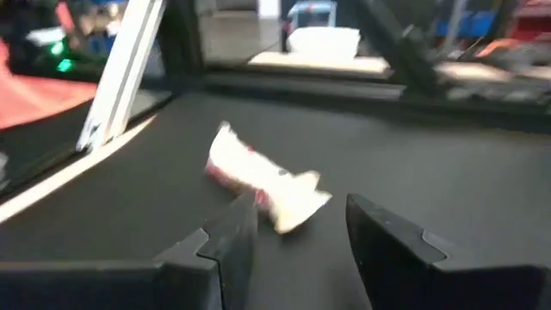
What is the depth gap between the gripper fingertips and the white-cream candy at 262,180, along the approach direction only?
[a] 0.043 m [b] 0.025 m
b
Which way to the white-cream candy at 262,180 from the tool tip, left or right?
[a] left [b] right
a
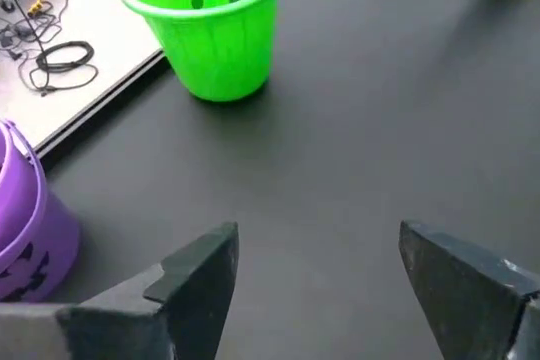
What is the depth gap between the gripper fingertips and the purple bucket at 5,220, along the approach direction only?
[a] 0.093 m [b] 0.048 m
a
Which way to the purple bucket at 5,220 from the tool tip, left or right?
[a] right [b] left
b
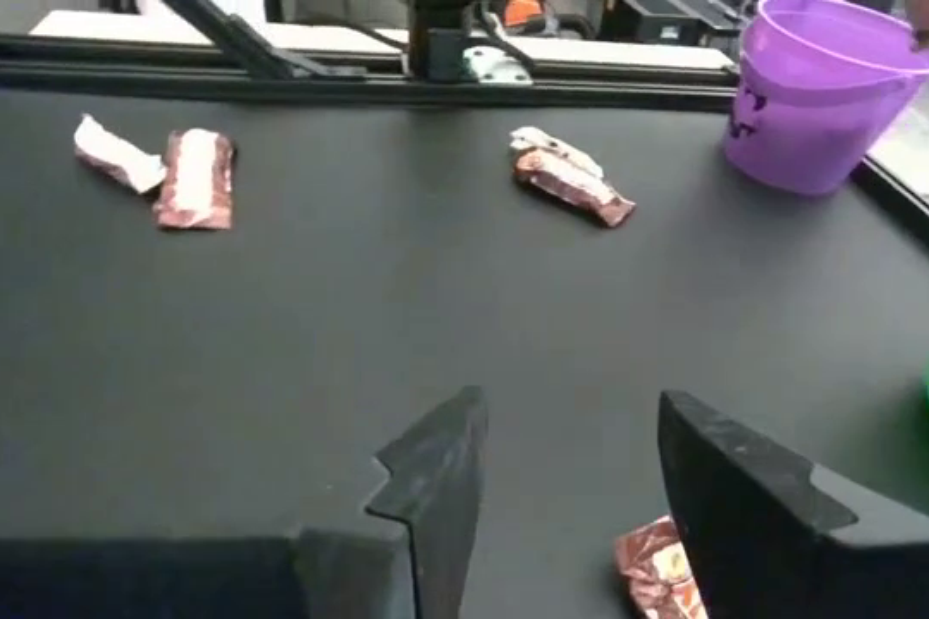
What is the depth gap between the gripper fingertips and the pink-red candy at 656,568, along the approach direction only?
[a] 0.046 m [b] 0.020 m [c] 0.071 m [d] 0.031 m
c
Which way to the pink-red candy at 656,568 from the tool tip, left or right?
[a] left [b] right
b
